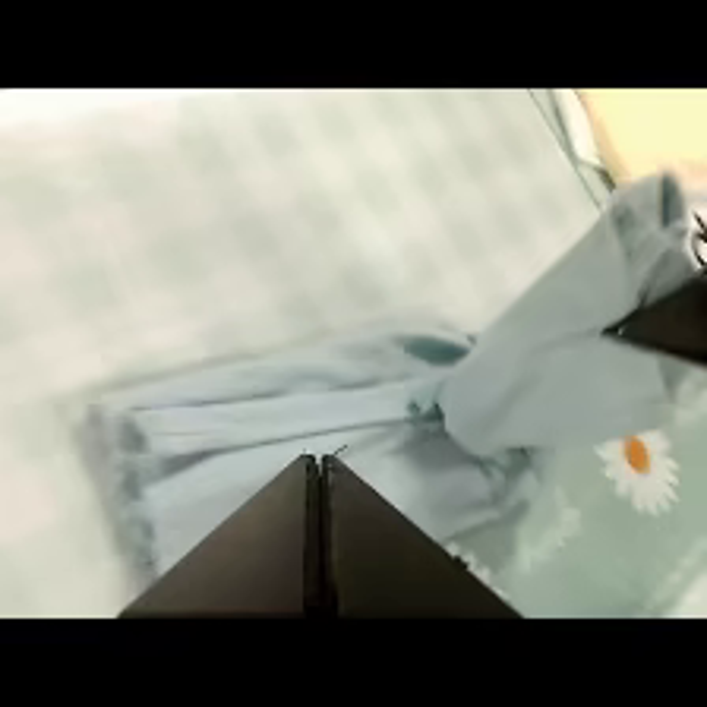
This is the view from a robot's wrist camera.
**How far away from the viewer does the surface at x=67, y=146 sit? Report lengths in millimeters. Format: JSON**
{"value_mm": 567}

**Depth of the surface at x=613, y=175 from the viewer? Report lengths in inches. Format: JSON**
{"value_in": 36.7}

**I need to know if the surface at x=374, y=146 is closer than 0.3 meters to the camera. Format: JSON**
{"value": false}

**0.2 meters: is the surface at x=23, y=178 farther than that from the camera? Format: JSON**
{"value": true}

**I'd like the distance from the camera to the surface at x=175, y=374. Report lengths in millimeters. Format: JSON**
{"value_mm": 557}

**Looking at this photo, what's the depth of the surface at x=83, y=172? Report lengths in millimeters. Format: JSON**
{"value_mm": 568}

